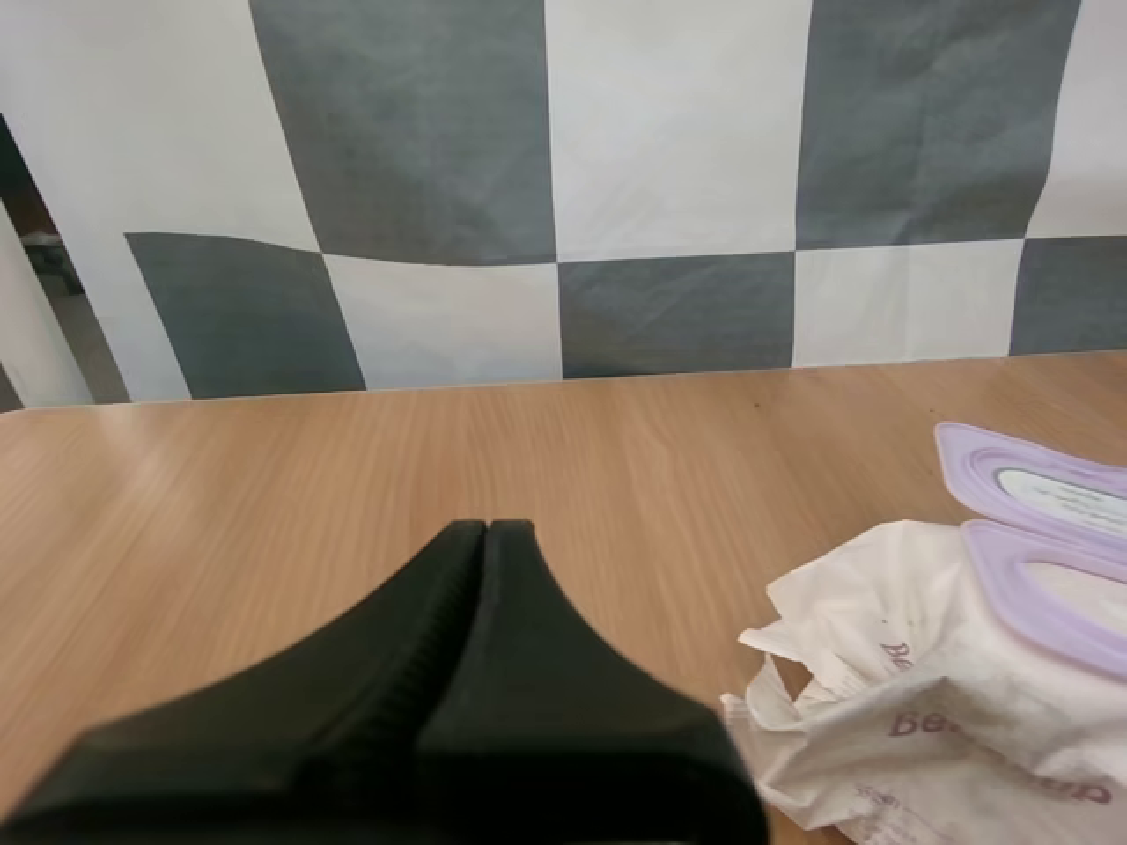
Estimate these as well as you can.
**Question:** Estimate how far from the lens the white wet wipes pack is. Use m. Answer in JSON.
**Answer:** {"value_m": 0.158}

